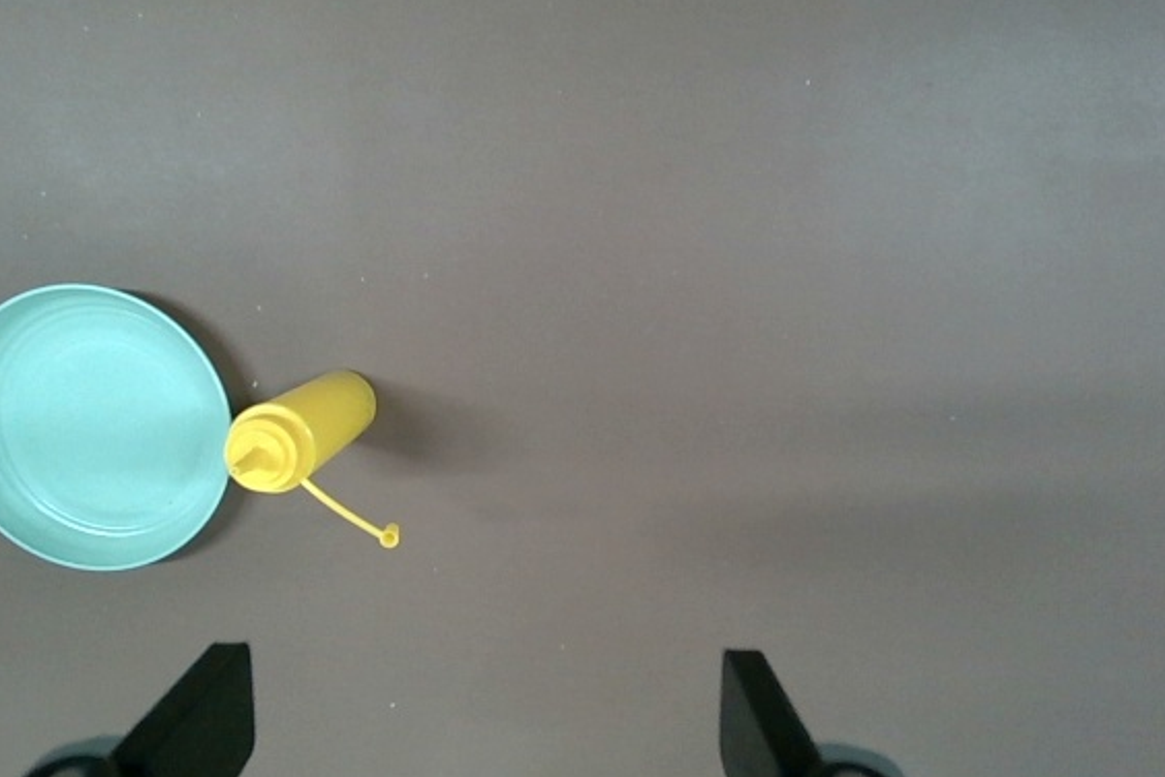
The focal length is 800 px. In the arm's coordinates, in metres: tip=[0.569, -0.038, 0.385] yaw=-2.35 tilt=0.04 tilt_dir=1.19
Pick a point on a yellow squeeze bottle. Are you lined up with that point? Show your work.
Yellow squeeze bottle: at (286, 434)
Going straight down, the gripper lands at: (546, 388)
Gap right in the image ≈ -0.129 m
Gap up in the image ≈ -0.001 m
Image right, in the arm's axes = (cos(yaw), sin(yaw)) = (cos(-2.35), sin(-2.35)) = (-0.703, -0.711)
Image up, in the arm's axes = (-sin(yaw), cos(yaw)) = (0.711, -0.703)
Move = gap right · image right + gap up · image up = -0.129 · (-0.703, -0.711) + (-0.001) · (0.711, -0.703) = (0.090, 0.092) m
Target = tip + move = (0.569, -0.038) + (0.090, 0.092) = (0.659, 0.054) m
Distance to move = √(0.090² + 0.092²) = 0.129 m
Lined up (within 0.02 m)? 0.129 ≥ 0.02, so no
